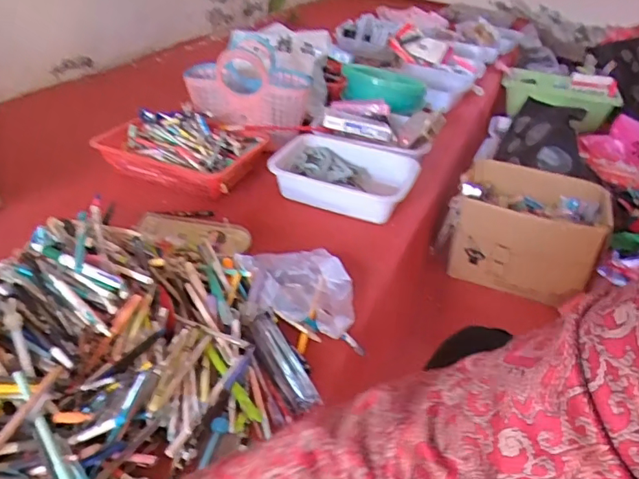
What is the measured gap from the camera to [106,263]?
64.9cm

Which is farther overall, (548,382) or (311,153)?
(311,153)

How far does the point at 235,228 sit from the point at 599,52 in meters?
1.892

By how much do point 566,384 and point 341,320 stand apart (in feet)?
1.859

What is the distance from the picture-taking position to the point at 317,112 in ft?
4.268

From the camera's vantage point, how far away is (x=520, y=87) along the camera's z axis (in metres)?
1.995

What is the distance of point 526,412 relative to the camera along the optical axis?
0.208 metres

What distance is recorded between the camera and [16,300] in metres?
0.609

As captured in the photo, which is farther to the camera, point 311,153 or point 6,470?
point 311,153

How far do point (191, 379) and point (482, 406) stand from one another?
1.638ft

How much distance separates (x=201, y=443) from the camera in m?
0.592

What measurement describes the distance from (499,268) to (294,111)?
2.012 feet

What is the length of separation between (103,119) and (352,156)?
32.48 inches

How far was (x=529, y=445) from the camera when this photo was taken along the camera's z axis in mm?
204

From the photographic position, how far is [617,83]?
2.010 m

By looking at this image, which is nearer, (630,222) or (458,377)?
(458,377)

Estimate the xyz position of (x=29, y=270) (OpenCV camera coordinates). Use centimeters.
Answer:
(-35.9, 3.8, 64.5)

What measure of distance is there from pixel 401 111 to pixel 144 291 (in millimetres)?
917

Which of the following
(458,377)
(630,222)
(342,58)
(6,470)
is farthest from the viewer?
(342,58)

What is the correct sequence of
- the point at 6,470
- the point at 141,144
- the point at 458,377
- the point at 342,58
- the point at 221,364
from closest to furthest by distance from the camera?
1. the point at 458,377
2. the point at 6,470
3. the point at 221,364
4. the point at 141,144
5. the point at 342,58

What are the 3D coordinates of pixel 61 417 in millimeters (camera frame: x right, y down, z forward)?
(-263, 182, 530)

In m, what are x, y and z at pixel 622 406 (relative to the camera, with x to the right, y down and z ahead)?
(0.116, 0.064, 0.187)

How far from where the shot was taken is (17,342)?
57.5 cm
